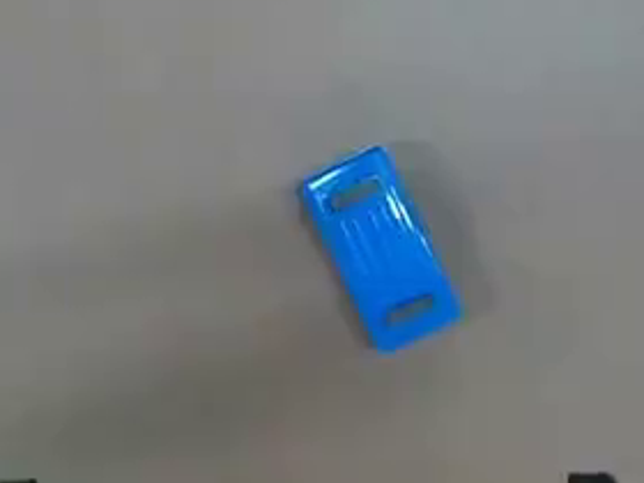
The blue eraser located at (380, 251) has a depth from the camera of 0.492 meters.
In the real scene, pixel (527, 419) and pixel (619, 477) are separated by 0.065 meters, point to point.
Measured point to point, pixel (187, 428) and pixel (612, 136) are 0.307 meters apart.
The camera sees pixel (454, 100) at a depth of 0.508 meters.
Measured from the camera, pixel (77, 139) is 0.532 meters away.
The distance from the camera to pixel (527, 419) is 0.532 meters.
